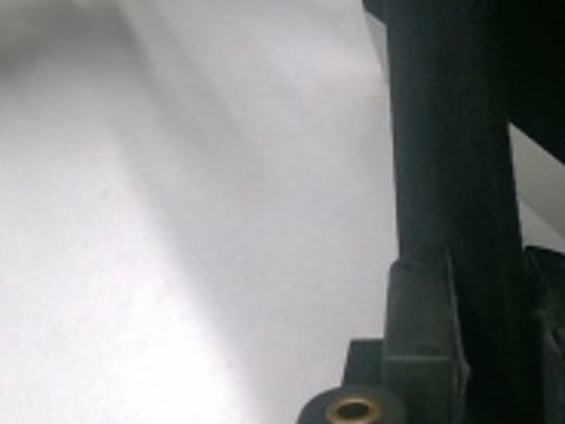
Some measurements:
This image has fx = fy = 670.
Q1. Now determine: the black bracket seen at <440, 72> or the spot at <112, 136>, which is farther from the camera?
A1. That would be the spot at <112, 136>.

